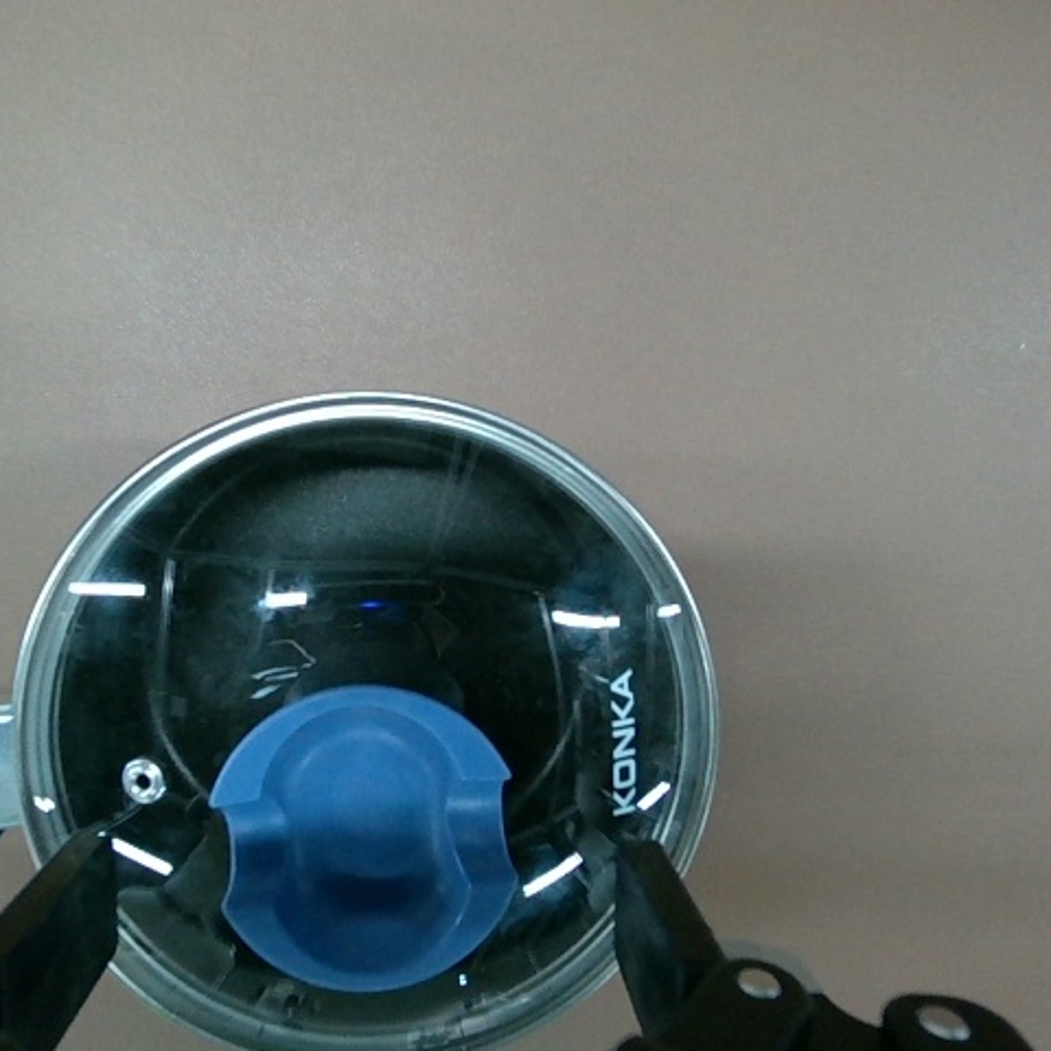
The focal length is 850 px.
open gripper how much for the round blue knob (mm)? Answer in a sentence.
It's about 52 mm across.

